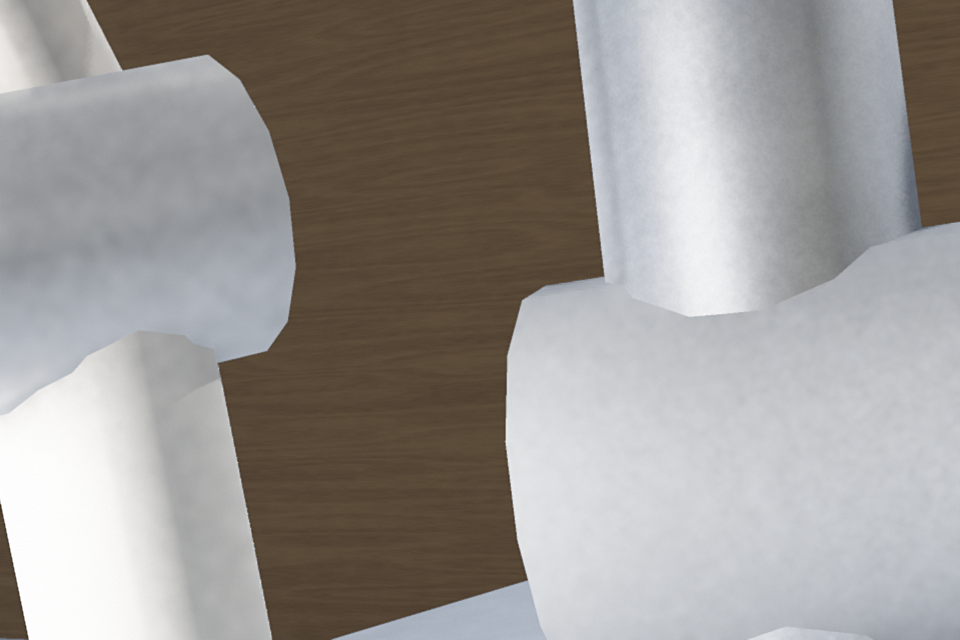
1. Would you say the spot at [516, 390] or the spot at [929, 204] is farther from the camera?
spot at [929, 204]
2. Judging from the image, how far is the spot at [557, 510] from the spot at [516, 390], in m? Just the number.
0.03
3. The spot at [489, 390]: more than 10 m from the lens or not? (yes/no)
no
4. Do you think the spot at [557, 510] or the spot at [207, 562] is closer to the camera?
spot at [207, 562]
